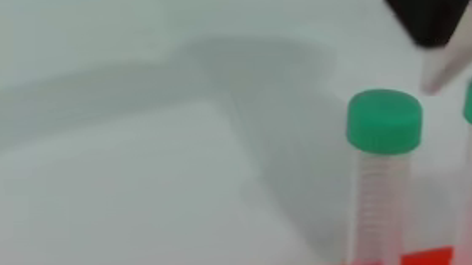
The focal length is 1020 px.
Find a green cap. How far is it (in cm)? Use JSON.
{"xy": [385, 117], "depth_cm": 29.5}
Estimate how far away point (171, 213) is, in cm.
48.0
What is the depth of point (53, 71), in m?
0.611
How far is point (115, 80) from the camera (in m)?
0.601
